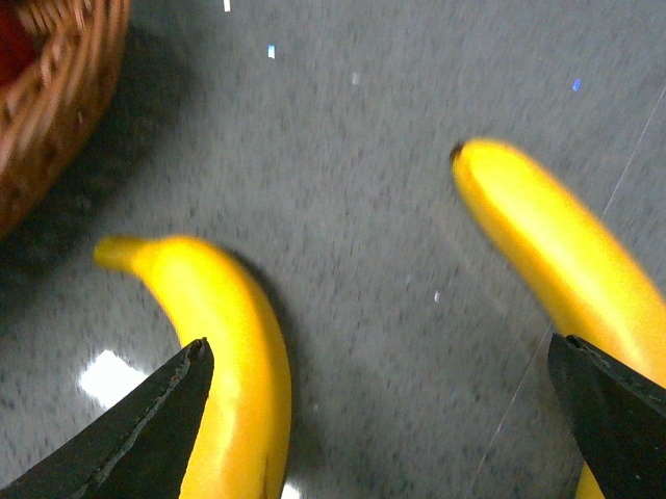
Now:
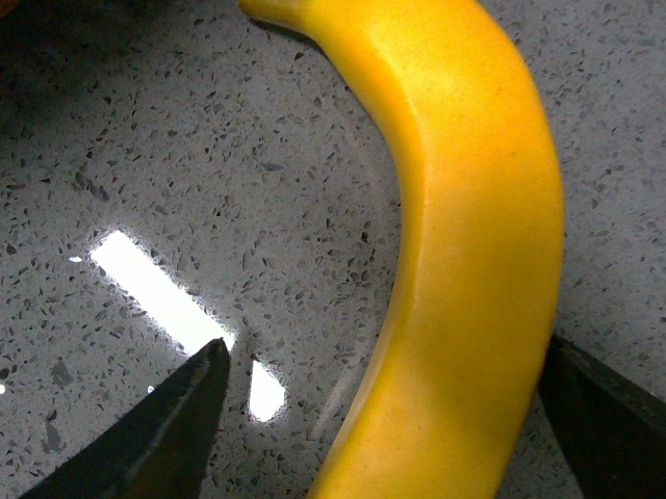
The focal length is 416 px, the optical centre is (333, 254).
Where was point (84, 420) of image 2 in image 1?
out of view
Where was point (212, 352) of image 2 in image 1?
on the gripper
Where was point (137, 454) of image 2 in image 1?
on the gripper
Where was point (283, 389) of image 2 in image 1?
out of view
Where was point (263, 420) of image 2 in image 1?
out of view
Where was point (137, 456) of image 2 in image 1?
on the gripper
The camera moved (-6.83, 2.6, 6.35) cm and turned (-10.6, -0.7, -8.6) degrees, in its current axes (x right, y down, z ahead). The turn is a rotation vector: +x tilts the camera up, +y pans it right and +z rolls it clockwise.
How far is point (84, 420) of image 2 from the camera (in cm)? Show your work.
Match in image 1: out of view, so can't triangulate
Depth ~ 10.9 cm
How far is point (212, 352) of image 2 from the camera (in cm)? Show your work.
Match in image 1: it moves with the camera, so can't triangulate
Depth ~ 9.4 cm
